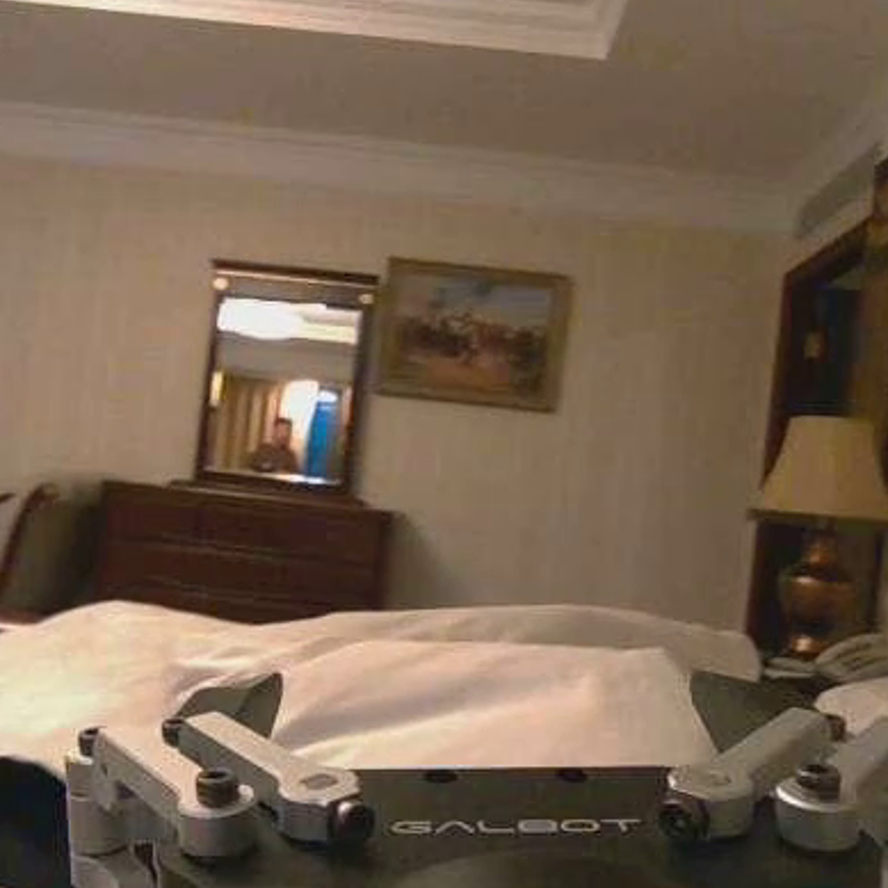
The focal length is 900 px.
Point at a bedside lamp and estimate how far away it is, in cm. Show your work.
Position in the image: (825, 485)
Edge pixels: (783, 610), (865, 421)
Span in pixels = sqrt((865 - 783)^2 + (610 - 421)^2) = 206 px
Physical span: about 58.8 cm
Distance from the camera = focal length * physical span / span in pixels = 900 * 58.8 / 206 = 256.9 cm
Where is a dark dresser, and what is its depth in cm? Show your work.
Position in the image: (231, 553)
Edge pixels: (100, 542), (384, 569)
Span in pixels = sqrt((384 - 100)^2 + (569 - 542)^2) = 285 px
Physical span: about 108.9 cm
Distance from the camera = focal length * physical span / span in pixels = 900 * 108.9 / 285 = 343.9 cm
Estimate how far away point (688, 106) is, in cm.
323.5
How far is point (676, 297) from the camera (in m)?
3.858
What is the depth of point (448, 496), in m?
3.865
